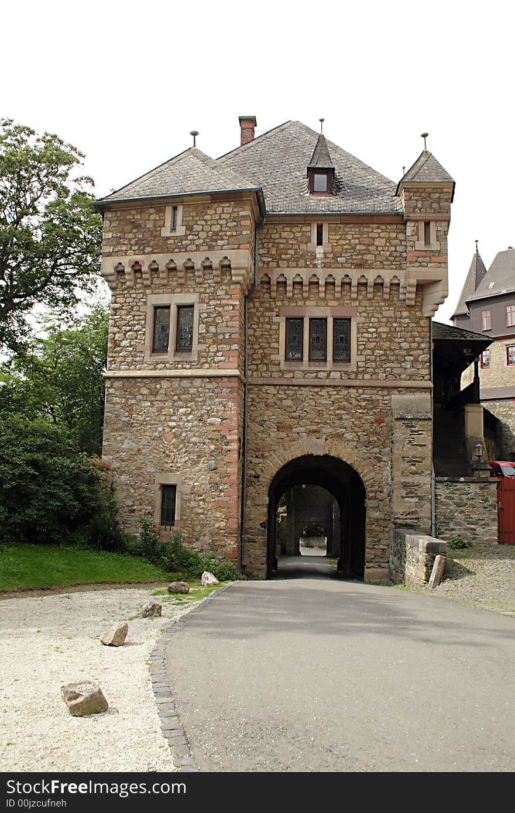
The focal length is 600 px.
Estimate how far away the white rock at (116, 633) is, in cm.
711.7
